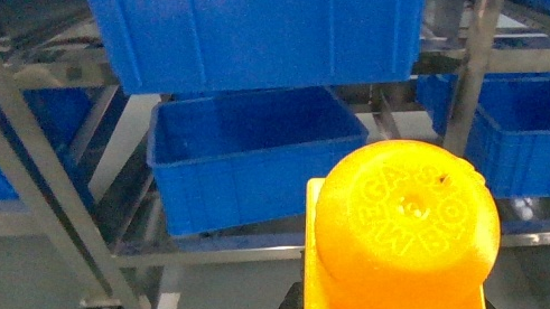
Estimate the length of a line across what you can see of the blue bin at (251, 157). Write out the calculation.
True size ≈ 41.5 cm
Opposite edges: (154, 172), (365, 141)
Apparent size = sqrt((365 - 154)^2 + (172 - 141)^2) = 213 px
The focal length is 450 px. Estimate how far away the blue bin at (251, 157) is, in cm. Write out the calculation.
Distance from the camera = focal length * true size / apparent size = 450 * 41.5 / 213 = 87.7 cm
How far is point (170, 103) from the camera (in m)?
1.077
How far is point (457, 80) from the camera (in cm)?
68.0
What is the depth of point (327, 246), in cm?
6.9
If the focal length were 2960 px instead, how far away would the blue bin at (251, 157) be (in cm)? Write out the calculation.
Distance from the camera = focal length * true size / apparent size = 2960 * 41.5 / 213 = 576.7 cm
